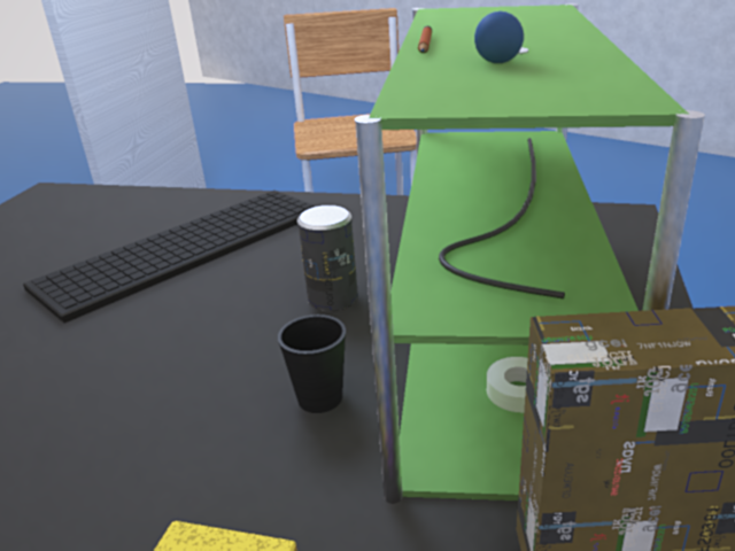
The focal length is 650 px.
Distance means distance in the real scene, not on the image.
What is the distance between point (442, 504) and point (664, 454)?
0.701 feet

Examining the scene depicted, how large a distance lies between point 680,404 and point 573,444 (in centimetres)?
6.8

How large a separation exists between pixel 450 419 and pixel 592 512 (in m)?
0.220

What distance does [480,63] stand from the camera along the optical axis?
531 millimetres

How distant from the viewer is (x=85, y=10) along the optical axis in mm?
2137

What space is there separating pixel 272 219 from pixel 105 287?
27.8 cm

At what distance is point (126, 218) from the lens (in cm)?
114.8

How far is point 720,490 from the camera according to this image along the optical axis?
419 mm

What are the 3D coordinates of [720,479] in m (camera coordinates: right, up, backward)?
(0.231, -0.134, -0.414)

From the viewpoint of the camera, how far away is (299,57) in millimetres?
2472

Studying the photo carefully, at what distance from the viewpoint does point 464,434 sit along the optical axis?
618mm

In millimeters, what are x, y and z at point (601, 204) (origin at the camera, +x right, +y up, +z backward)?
(393, 119, -1076)

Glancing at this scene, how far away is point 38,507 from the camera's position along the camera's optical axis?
592mm

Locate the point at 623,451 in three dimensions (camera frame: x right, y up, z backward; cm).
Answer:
(16.1, -11.1, -40.3)

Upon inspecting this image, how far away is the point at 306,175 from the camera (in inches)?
89.94

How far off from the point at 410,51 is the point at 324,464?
1.273 ft

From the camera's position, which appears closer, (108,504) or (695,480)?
(695,480)

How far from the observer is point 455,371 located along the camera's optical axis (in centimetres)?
70.3

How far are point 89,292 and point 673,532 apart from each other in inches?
29.66

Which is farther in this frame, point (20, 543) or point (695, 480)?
point (20, 543)
